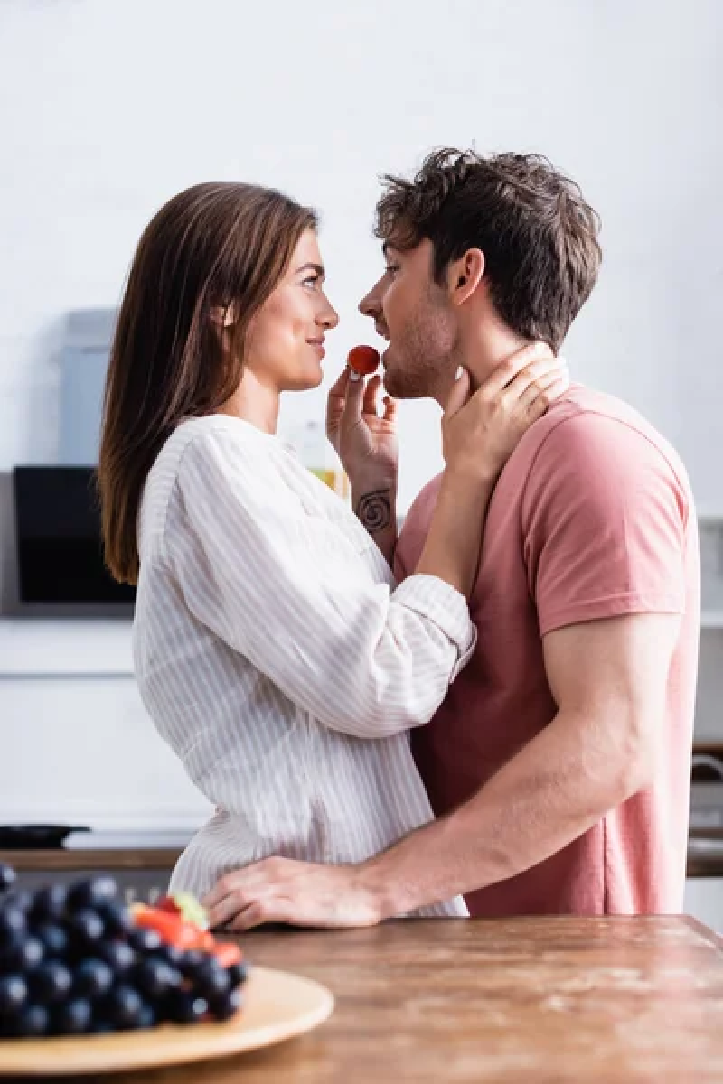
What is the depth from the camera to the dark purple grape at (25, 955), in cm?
188.0
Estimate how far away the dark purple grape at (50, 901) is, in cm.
193.2
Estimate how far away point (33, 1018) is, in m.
1.88
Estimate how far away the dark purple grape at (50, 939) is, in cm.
190.1
